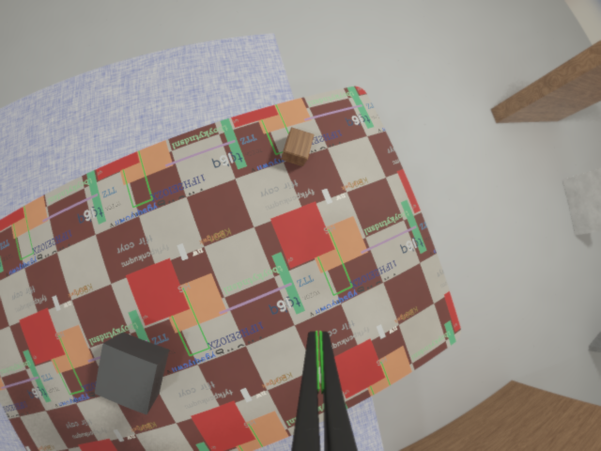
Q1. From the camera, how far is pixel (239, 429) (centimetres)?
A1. about 25.6 cm

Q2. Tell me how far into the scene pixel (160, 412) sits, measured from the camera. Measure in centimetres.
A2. about 24.2 cm

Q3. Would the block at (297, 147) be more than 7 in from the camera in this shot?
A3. yes

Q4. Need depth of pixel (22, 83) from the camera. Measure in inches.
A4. about 32.8 in

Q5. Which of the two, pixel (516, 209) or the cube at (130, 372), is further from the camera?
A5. pixel (516, 209)

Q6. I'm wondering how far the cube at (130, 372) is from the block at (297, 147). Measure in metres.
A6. about 0.246 m

